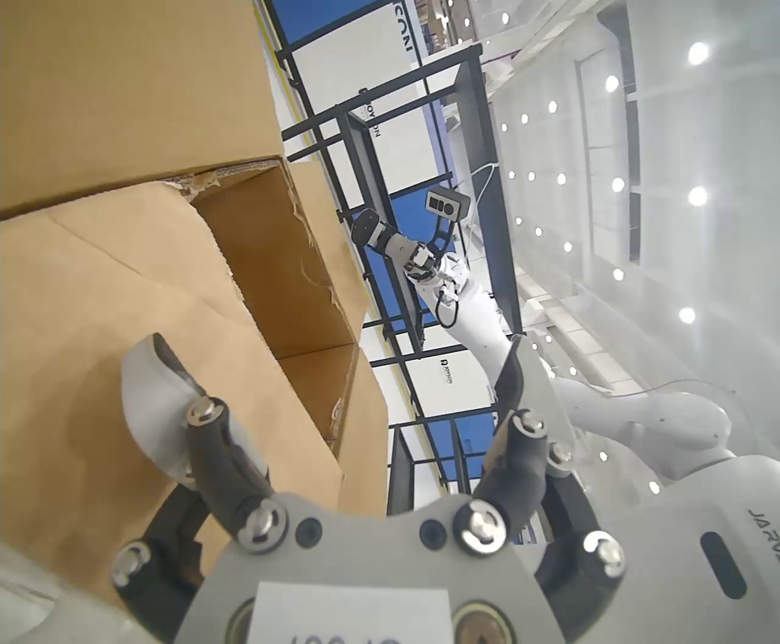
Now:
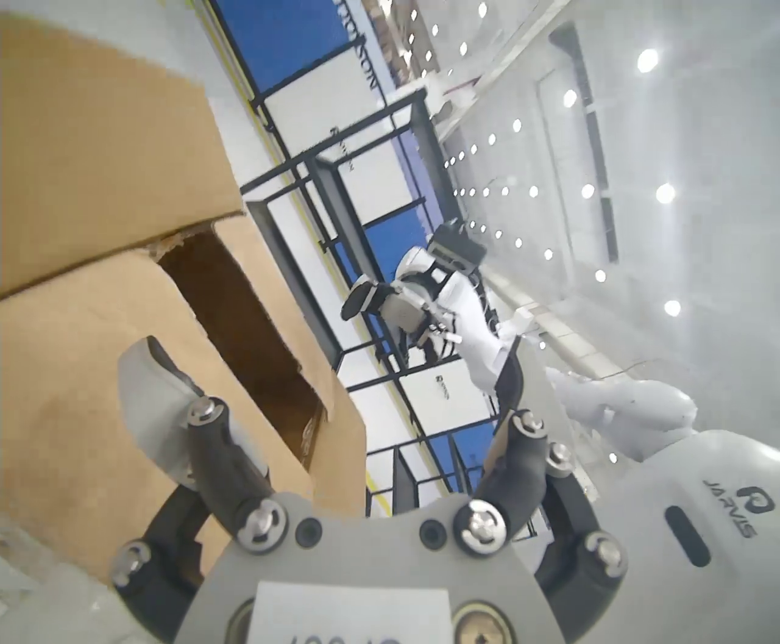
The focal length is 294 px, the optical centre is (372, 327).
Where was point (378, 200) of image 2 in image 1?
[405, 170]
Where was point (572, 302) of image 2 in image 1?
[585, 298]
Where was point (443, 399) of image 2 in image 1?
[445, 383]
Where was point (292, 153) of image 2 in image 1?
[316, 111]
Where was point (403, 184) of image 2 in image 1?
[431, 156]
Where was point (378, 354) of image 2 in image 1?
[386, 333]
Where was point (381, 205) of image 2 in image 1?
[407, 176]
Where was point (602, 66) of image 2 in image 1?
[650, 53]
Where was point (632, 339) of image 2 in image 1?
[640, 342]
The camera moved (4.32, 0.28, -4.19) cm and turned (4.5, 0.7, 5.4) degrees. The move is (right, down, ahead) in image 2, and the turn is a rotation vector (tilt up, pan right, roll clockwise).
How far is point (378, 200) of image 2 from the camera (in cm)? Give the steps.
In image 1: (405, 170)
Lens distortion: small
Without the rotation = (405, 170) rotated by (-4.5, -0.7, -5.4) degrees = (387, 197)
Shift in x = 387 - 378 = 9 px, too small to triangulate
Estimated depth ≈ 285.5 cm
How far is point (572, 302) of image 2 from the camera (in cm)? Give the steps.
In image 1: (585, 298)
Lens distortion: small
Without the rotation = (585, 298) rotated by (-4.5, -0.7, -5.4) degrees = (576, 302)
Shift in x = 576 - 572 = 4 px, too small to triangulate
Estimated depth ≈ 493.7 cm
